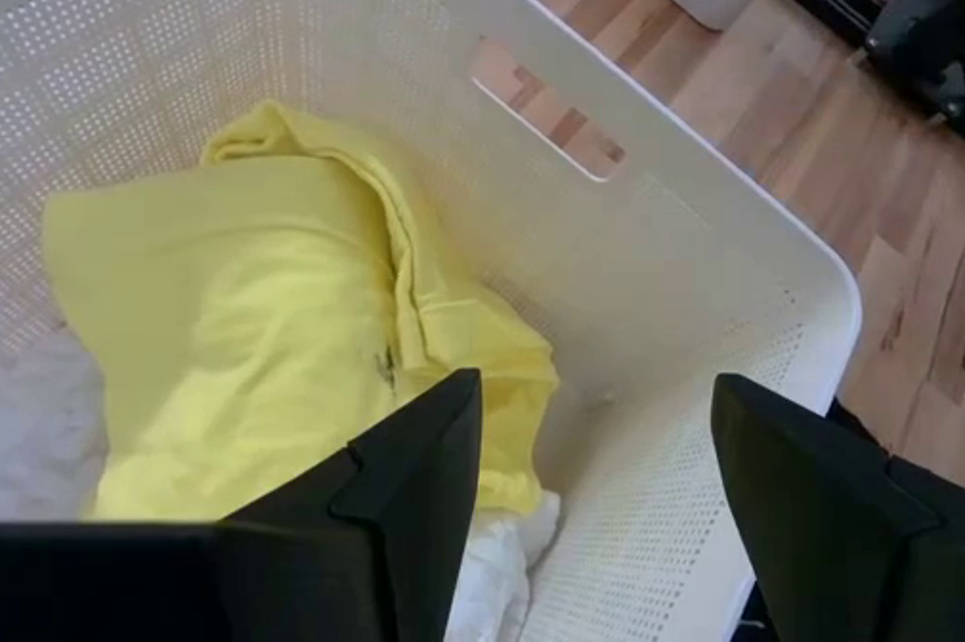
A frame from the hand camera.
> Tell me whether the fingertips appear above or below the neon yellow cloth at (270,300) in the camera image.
below
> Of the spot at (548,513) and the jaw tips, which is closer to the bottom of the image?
the spot at (548,513)
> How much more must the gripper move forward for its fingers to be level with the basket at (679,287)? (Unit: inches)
7.1 inches
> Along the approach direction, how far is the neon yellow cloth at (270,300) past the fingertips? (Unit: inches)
4.9 inches
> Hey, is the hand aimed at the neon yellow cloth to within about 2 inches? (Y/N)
N
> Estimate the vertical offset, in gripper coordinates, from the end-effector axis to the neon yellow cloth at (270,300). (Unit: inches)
0.9 inches down
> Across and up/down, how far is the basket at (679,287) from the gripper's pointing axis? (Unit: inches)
2.1 inches right; 1.5 inches down
